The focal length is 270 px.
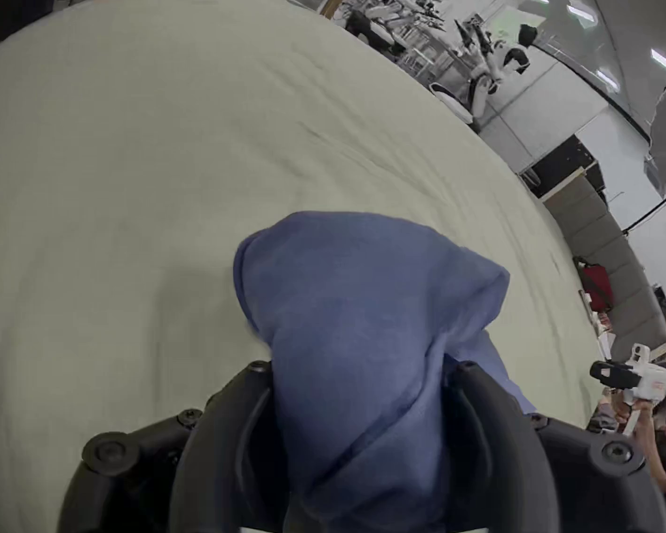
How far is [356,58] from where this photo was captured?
49.2 centimetres

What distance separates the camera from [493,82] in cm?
190.7

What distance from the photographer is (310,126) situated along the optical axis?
239 mm

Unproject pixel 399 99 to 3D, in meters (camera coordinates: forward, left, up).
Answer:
(0.476, -0.133, 0.350)

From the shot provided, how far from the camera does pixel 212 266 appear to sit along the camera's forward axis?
131 millimetres

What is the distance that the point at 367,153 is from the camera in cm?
27.3

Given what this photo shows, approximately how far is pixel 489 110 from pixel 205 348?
13.715ft

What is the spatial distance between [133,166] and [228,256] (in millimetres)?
83

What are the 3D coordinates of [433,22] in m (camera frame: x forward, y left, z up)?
(2.892, -1.534, 3.968)

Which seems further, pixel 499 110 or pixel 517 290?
pixel 499 110

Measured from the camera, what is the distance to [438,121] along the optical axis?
1.920 feet

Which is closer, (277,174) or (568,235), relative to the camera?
(277,174)

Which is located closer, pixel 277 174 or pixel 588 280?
pixel 277 174

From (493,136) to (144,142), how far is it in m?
3.859

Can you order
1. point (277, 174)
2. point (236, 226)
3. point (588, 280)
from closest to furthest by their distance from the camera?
1. point (236, 226)
2. point (277, 174)
3. point (588, 280)

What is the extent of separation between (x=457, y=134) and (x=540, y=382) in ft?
2.209

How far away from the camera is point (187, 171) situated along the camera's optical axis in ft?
0.478

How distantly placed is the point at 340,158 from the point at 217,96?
129 mm

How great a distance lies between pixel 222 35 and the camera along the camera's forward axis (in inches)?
9.55

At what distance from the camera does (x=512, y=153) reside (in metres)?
2.577

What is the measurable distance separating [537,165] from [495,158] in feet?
13.623

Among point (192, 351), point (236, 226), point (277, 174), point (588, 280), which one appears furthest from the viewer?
point (588, 280)

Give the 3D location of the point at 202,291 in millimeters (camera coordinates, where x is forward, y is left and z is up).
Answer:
(122, 64, -13)
